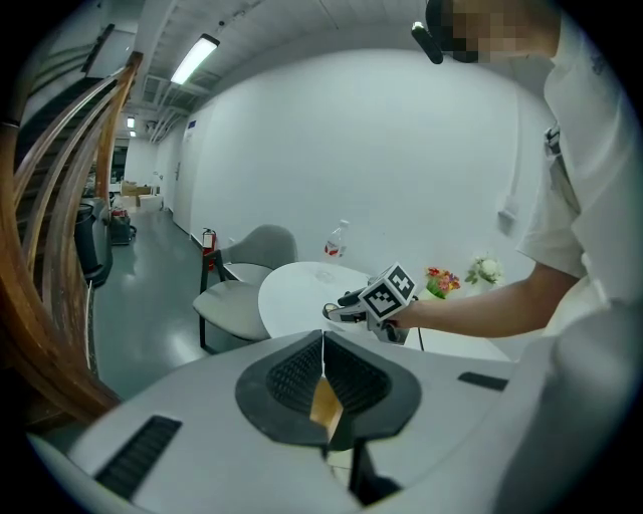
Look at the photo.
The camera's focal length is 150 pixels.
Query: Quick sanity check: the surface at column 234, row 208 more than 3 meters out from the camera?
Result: No.
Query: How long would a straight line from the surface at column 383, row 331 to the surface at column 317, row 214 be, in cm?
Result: Approximately 72.4 centimeters.
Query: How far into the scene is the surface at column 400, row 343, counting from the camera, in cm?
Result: Approximately 27.8 centimeters.
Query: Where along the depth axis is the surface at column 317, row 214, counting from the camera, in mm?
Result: Approximately 866 millimeters.
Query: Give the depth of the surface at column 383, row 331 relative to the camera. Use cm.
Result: Approximately 28.5 centimeters.
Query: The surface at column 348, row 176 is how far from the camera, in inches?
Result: Approximately 29.4 inches.
